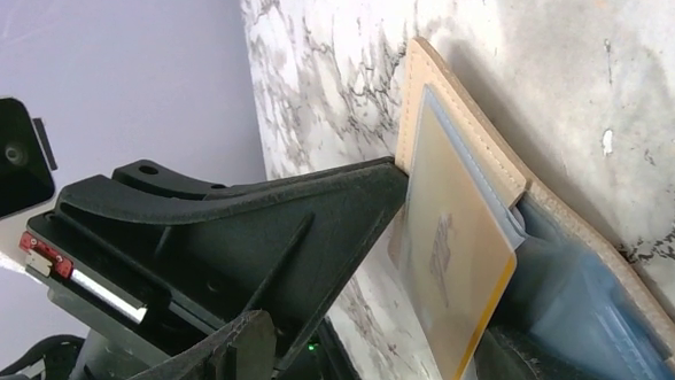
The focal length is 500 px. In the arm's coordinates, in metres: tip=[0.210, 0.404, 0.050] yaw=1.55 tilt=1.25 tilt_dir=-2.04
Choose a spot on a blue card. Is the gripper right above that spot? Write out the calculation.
Blue card: pixel (588, 313)
Spot straight below the gripper: (439, 307)
Gap right in the picture ≈ 0.053 m
Gap up in the picture ≈ 0.027 m
Picture right, in the arm's axes = (cos(yaw), sin(yaw)) = (cos(1.55), sin(1.55)) = (0.021, 1.000)
Picture up, in the arm's axes = (-sin(yaw), cos(yaw)) = (-1.000, 0.021)
Move = gap right · picture right + gap up · picture up = 0.053 · (0.021, 1.000) + 0.027 · (-1.000, 0.021) = (-0.026, 0.054) m
New position = tip + move = (0.210, 0.404) + (-0.026, 0.054) = (0.184, 0.458) m
Distance to move = √((-0.026)² + 0.054²) = 0.060 m
Lined up (within 0.02 m)? 0.060 ≥ 0.02, so no
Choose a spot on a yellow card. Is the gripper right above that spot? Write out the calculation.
Yellow card: pixel (450, 268)
Spot straight below the gripper: (439, 307)
Gap right in the picture ≈ 0.008 m
Gap up in the picture ≈ 0.017 m
Picture right, in the arm's axes = (cos(yaw), sin(yaw)) = (cos(1.55), sin(1.55)) = (0.021, 1.000)
Picture up, in the arm's axes = (-sin(yaw), cos(yaw)) = (-1.000, 0.021)
Move = gap right · picture right + gap up · picture up = 0.008 · (0.021, 1.000) + 0.017 · (-1.000, 0.021) = (-0.017, 0.008) m
New position = tip + move = (0.210, 0.404) + (-0.017, 0.008) = (0.193, 0.412) m
Distance to move = √((-0.017)² + 0.008²) = 0.019 m
Lined up (within 0.02 m)? 0.019 < 0.02, so yes
